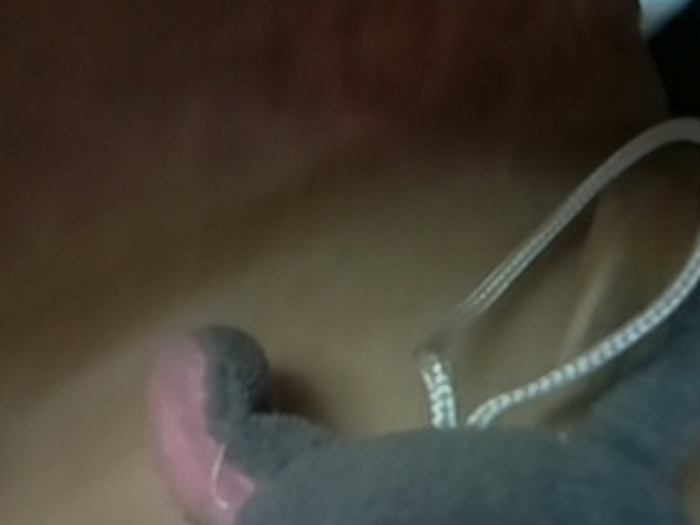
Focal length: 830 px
Q1. the camera and the spot at pixel (105, 518) less than 6.1 inches apart?
1: Yes
2: No
A1. 1: Yes

Q2. Report the point-to-point distance between the spot at pixel (105, 518) and the spot at pixel (73, 357).
A2. 0.8 inches

Q3. What's the distance to the spot at pixel (85, 521) from the camera position?
1: 3.7 inches
2: 7.8 inches
A3. 1: 3.7 inches

